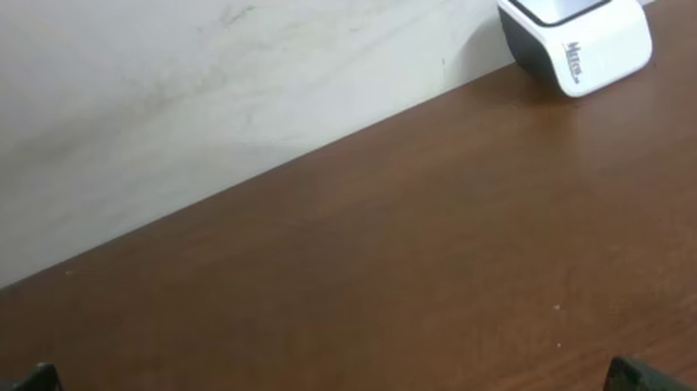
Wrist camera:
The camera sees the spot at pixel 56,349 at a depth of 50.0 cm.
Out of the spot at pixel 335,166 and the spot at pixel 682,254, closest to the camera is the spot at pixel 682,254.
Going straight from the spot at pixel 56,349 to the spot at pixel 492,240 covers 40.7 cm.
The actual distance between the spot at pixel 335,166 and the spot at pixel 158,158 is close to 20.8 cm.
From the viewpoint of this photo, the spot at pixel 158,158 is 62.4 cm away.
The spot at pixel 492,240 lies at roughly 38.7 cm from the camera.
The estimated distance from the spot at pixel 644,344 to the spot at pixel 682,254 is 6.9 cm.
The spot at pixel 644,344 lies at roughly 27.5 cm from the camera.
